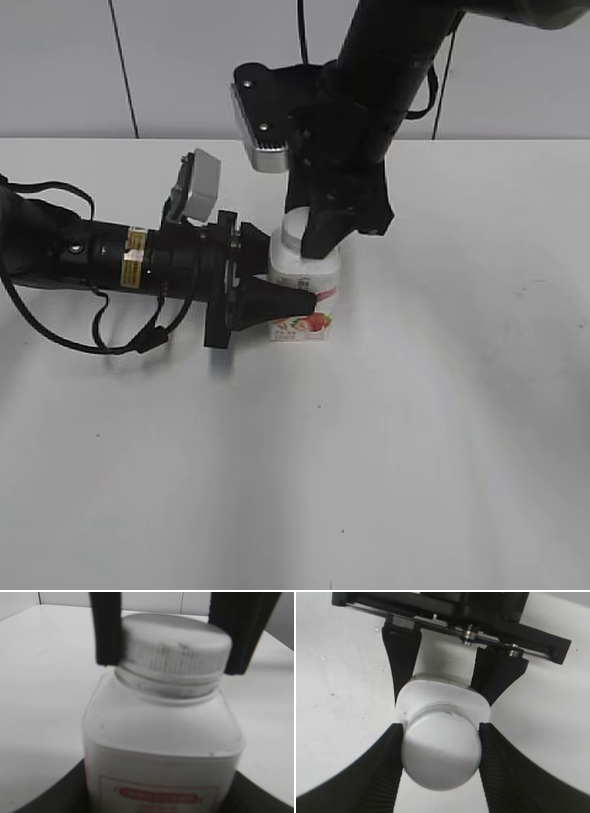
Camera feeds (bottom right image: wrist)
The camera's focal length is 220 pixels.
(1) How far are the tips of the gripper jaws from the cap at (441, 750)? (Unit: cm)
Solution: 2.2
